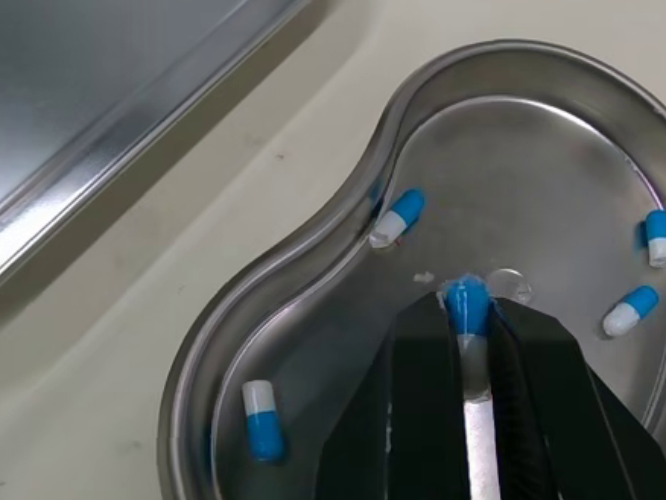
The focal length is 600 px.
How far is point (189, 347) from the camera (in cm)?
12.9
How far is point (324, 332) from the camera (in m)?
0.15
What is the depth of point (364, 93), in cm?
20.0
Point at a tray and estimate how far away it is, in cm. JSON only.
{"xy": [540, 157], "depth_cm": 19.0}
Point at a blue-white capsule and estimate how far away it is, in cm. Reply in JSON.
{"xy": [266, 446], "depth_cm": 13.6}
